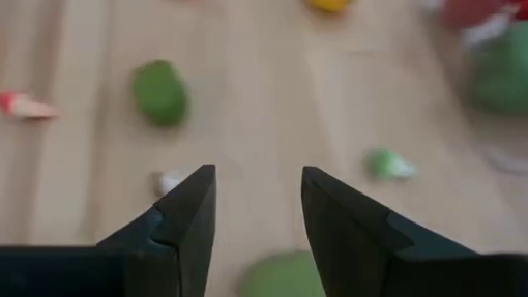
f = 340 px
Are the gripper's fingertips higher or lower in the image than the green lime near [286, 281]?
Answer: Higher.
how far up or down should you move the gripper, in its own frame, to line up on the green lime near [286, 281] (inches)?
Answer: Down: 4.2 inches.
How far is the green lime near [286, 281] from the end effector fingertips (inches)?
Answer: 4.9 inches.
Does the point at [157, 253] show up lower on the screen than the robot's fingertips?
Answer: Yes.
